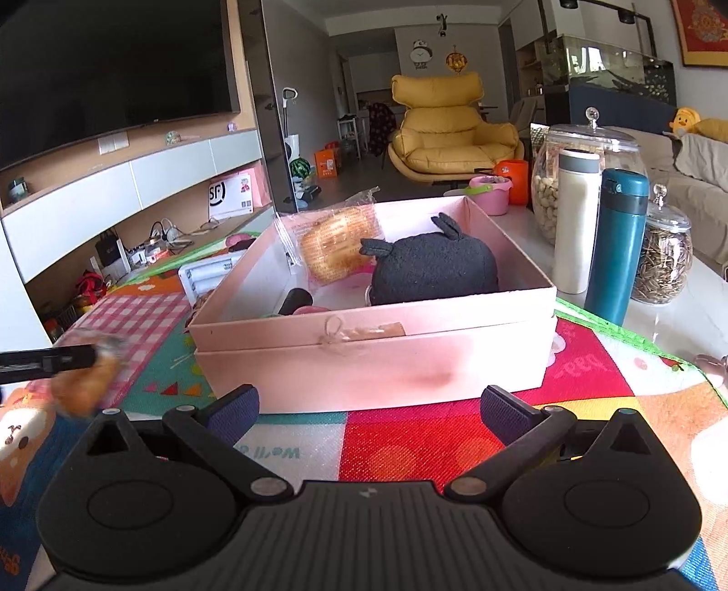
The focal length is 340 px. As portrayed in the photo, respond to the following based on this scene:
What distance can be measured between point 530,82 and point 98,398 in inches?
194.82

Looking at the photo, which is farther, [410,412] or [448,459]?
[410,412]

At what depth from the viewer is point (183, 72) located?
1203 millimetres

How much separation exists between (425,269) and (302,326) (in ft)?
0.26

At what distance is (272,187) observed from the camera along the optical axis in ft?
6.96

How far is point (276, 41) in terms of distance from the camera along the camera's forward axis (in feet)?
8.38

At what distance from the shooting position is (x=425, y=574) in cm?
3.5

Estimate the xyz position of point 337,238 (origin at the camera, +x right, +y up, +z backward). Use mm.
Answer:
(-27, 57, -279)

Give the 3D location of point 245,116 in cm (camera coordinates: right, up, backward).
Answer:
(-77.0, 118.7, -177.1)

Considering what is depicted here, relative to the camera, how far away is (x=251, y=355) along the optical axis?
0.17 meters

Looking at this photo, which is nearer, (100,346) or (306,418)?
(306,418)

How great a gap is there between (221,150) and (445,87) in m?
1.48

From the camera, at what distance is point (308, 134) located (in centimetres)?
361.8

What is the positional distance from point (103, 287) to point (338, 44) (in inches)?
215.68

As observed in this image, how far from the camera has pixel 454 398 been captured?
18.0 cm

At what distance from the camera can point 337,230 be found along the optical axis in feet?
0.92

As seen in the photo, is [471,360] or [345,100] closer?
[471,360]

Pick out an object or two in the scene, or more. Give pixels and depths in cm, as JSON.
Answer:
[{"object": "white flask", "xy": [577, 218], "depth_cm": 41.1}, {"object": "teal flask", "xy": [617, 244], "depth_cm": 30.9}, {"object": "pink box", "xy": [373, 363], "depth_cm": 16.8}, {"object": "black plush toy", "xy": [432, 268], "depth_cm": 19.5}]
